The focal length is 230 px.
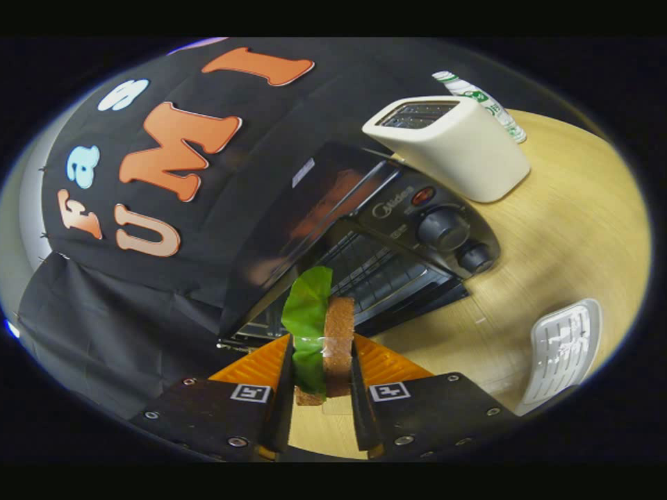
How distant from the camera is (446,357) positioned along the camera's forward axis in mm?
194

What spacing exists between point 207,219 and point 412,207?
68.4cm

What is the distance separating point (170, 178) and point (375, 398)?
2.380 feet

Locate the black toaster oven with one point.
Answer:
(370,250)

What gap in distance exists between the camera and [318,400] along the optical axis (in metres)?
0.10

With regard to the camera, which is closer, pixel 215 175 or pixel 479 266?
pixel 479 266

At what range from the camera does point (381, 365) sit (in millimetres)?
92

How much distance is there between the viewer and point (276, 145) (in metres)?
0.52

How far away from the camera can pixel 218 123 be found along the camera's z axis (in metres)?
0.44

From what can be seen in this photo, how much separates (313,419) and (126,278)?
1070 mm

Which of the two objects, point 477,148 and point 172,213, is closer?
point 477,148

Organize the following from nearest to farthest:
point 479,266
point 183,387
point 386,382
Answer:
point 183,387 → point 386,382 → point 479,266

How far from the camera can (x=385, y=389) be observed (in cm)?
6.7

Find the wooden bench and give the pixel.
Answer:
[564, 230]

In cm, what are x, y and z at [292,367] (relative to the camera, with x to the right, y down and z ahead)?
(-2.0, 7.0, 10.2)

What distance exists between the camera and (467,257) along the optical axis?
0.17m

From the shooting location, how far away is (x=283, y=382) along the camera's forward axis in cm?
8.1

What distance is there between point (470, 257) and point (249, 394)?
188 millimetres

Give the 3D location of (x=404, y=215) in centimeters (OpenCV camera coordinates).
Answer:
(4.5, -2.5, 13.9)

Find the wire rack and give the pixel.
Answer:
(387, 273)
